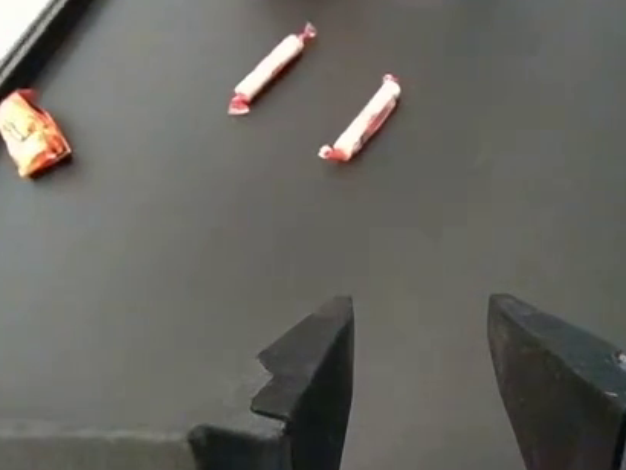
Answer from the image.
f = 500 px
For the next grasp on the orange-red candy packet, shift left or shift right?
I'm going with left.
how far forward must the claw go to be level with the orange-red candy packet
24.2 cm.
